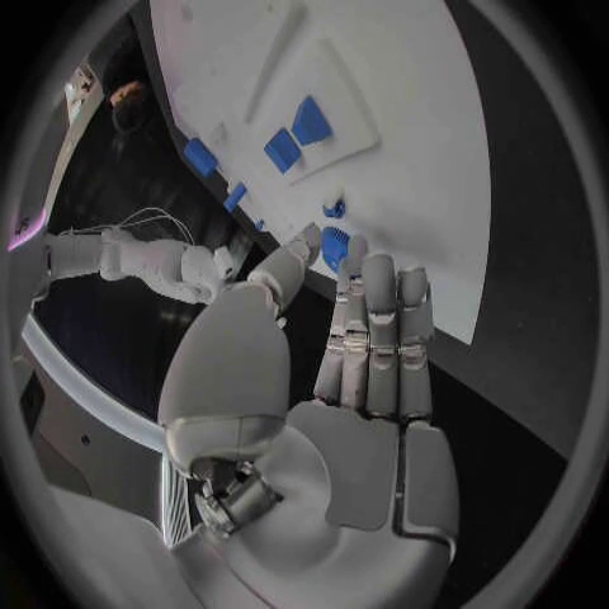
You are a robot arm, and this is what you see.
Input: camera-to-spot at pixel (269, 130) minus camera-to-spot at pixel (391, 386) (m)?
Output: 0.036
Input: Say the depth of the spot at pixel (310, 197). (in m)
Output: 0.163
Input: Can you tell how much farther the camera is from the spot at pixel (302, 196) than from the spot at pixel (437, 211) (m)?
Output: 0.091
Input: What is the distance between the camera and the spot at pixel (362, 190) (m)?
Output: 0.111
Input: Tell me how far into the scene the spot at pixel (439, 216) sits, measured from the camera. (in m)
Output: 0.079
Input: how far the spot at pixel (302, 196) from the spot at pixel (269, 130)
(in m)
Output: 0.067
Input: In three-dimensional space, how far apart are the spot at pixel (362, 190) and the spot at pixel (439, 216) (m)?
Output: 0.056
